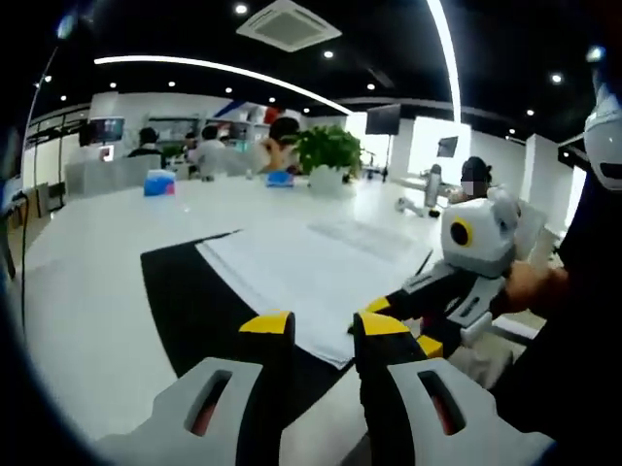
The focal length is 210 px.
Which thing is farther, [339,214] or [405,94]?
[405,94]

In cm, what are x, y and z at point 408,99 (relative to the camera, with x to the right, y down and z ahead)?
(226.2, -326.4, 417.0)

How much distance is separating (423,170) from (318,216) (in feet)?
16.912

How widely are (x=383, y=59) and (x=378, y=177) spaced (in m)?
2.553

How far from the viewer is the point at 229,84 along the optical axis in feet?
13.436

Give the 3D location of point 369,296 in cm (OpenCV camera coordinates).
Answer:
(6.0, 8.4, 23.5)

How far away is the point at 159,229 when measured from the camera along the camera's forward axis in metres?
0.335

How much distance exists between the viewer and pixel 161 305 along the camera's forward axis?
6.45 inches

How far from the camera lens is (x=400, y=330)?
0.266ft

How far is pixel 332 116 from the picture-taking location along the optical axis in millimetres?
5764

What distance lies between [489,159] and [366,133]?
13.628 feet

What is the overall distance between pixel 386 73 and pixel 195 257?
15.111ft

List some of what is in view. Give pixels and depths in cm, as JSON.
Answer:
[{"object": "black mat", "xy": [194, 301], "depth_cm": 18.7}, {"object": "open document", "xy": [311, 267], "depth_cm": 28.8}]

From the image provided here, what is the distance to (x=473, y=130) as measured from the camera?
3888mm

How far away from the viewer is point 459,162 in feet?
13.842

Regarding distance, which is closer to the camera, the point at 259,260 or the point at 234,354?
the point at 234,354

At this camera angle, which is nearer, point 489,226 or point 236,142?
point 489,226

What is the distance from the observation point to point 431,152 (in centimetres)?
453.0
